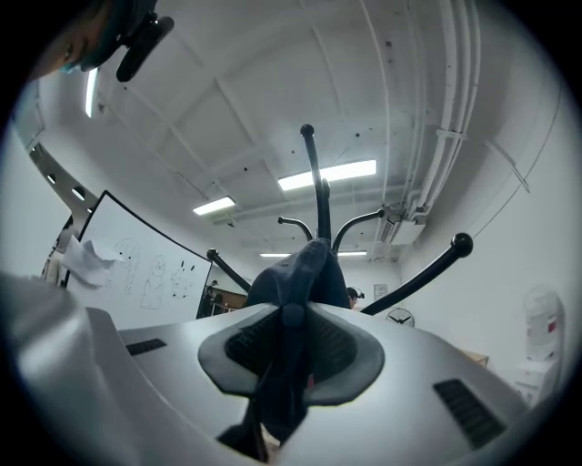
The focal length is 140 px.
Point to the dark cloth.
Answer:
(296, 272)

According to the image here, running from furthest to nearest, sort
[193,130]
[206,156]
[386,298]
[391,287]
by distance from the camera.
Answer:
[391,287] > [206,156] > [193,130] > [386,298]

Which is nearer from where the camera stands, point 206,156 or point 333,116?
point 333,116

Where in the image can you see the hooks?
[323, 207]

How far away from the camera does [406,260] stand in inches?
139.81

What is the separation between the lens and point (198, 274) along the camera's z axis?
4.245ft

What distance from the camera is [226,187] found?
332.8cm

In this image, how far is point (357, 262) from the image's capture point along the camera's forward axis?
16.225 feet

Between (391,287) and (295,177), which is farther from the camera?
(391,287)

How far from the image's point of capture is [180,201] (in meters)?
3.341

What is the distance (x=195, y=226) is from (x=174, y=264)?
350.9cm

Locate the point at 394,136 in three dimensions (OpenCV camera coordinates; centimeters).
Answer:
(169.5, -159.8, 169.9)

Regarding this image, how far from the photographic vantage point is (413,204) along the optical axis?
6.232ft

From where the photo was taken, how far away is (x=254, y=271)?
6.326 meters

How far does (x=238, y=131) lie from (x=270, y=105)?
77.9 centimetres

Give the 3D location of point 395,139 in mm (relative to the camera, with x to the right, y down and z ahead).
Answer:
(1728, -1569, 1728)

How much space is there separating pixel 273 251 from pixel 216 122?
4.652m

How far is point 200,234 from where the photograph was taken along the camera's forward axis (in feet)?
13.162

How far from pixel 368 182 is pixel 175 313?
3669mm
